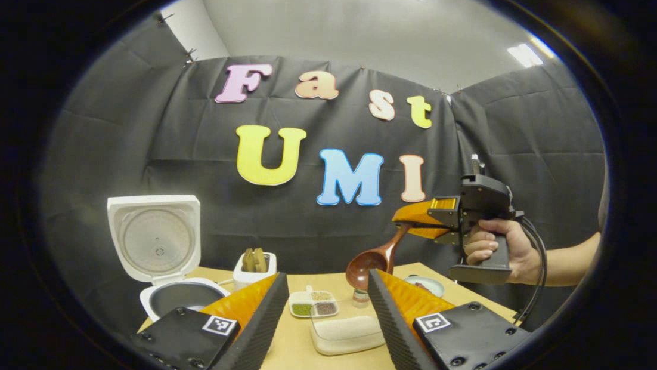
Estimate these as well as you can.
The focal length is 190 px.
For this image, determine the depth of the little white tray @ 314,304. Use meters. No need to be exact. That's 0.55 m.
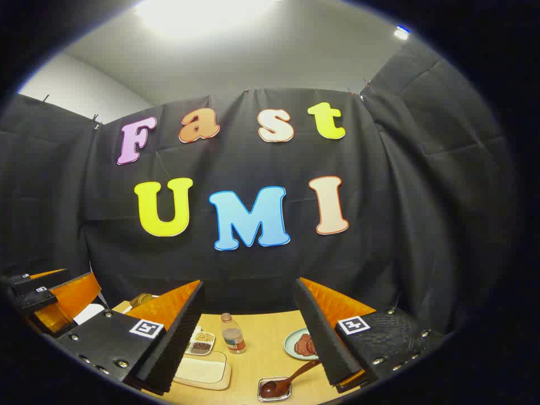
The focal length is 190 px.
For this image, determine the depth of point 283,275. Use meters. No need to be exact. That's 0.79 m.
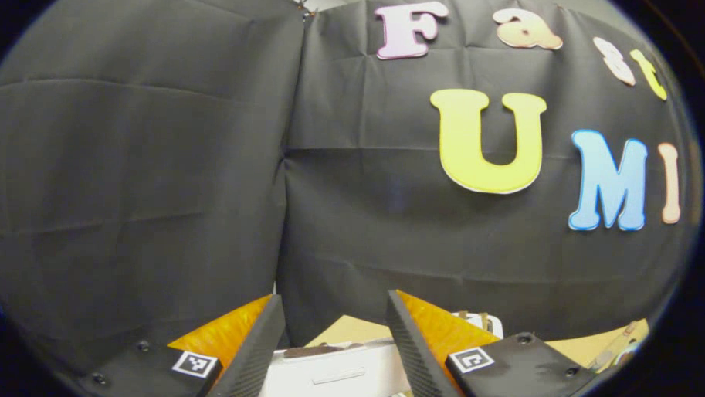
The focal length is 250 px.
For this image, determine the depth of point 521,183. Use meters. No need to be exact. That's 0.56 m.
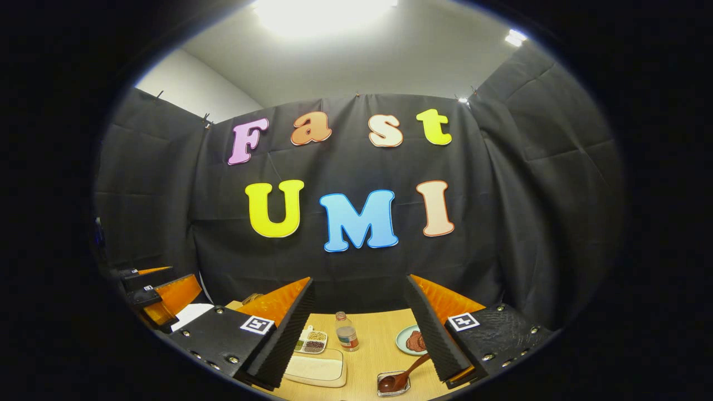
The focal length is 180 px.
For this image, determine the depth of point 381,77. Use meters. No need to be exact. That's 1.44 m.
